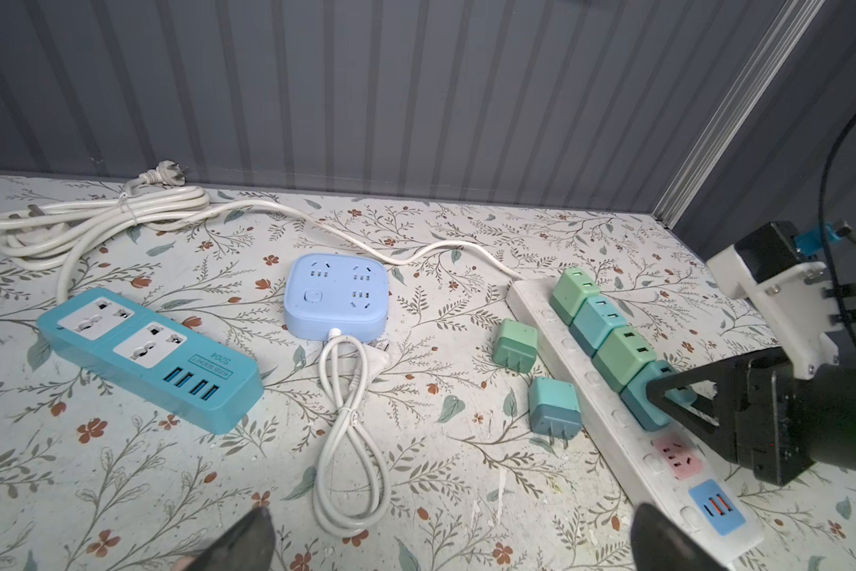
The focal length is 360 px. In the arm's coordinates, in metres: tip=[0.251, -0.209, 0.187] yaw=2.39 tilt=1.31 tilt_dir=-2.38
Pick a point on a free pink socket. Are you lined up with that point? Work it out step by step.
Free pink socket: pixel (673, 459)
Spot straight below the gripper: below the image
Error right in the image ≈ 0.230 m
Error up in the image ≈ 0.118 m
Image right, in the arm's axes = (cos(yaw), sin(yaw)) = (cos(2.39), sin(2.39)) = (-0.731, 0.683)
Image up, in the arm's axes = (-sin(yaw), cos(yaw)) = (-0.683, -0.731)
Move = error right × image right + error up × image up = 0.230 × (-0.731, 0.683) + 0.118 × (-0.683, -0.731) = (-0.249, 0.071) m
Target = tip + move = (0.251, -0.209) + (-0.249, 0.071) = (0.002, -0.138) m
Distance to move = √((-0.249)² + 0.071²) = 0.259 m
Lined up (within 0.02 m)? 0.259 ≥ 0.02, so no
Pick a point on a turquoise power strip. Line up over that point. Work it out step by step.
Turquoise power strip: pixel (150, 355)
Spot straight below the gripper: below the image
Error right in the image ≈ -0.195 m
Error up in the image ≈ 0.149 m
Image right, in the arm's axes = (cos(yaw), sin(yaw)) = (cos(2.39), sin(2.39)) = (-0.731, 0.683)
Image up, in the arm's axes = (-sin(yaw), cos(yaw)) = (-0.683, -0.731)
Move = error right × image right + error up × image up = -0.195 × (-0.731, 0.683) + 0.149 × (-0.683, -0.731) = (0.041, -0.242) m
Target = tip + move = (0.251, -0.209) + (0.041, -0.242) = (0.292, -0.451) m
Distance to move = √(0.041² + (-0.242)²) = 0.245 m
Lined up before the move (within 0.02 m)? 0.245 ≥ 0.02, so no
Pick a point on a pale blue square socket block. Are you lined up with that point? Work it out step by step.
Pale blue square socket block: pixel (334, 297)
Spot straight below the gripper: below the image
Error right in the image ≈ -0.082 m
Error up in the image ≈ 0.238 m
Image right, in the arm's axes = (cos(yaw), sin(yaw)) = (cos(2.39), sin(2.39)) = (-0.731, 0.683)
Image up, in the arm's axes = (-sin(yaw), cos(yaw)) = (-0.683, -0.731)
Move = error right × image right + error up × image up = -0.082 × (-0.731, 0.683) + 0.238 × (-0.683, -0.731) = (-0.103, -0.230) m
Target = tip + move = (0.251, -0.209) + (-0.103, -0.230) = (0.148, -0.439) m
Distance to move = √((-0.103)² + (-0.230)²) = 0.252 m
Lined up (within 0.02 m)? 0.252 ≥ 0.02, so no
